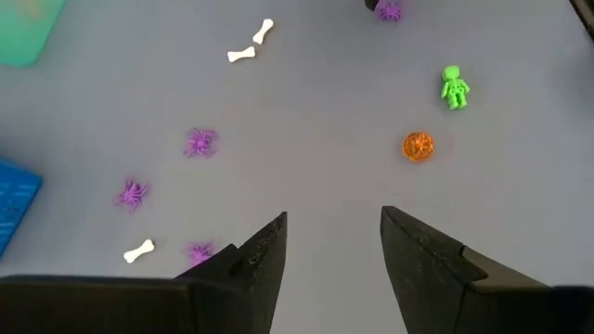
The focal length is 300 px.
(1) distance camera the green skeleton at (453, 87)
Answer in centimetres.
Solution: 23.7 centimetres.
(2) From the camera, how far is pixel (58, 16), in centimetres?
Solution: 31.3 centimetres.
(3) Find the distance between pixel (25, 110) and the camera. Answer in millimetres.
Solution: 295 millimetres.
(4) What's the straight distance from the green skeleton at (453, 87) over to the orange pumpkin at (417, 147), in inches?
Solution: 2.3 inches.
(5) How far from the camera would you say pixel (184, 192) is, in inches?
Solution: 10.1 inches.
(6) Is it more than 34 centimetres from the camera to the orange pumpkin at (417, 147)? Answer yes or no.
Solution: No.
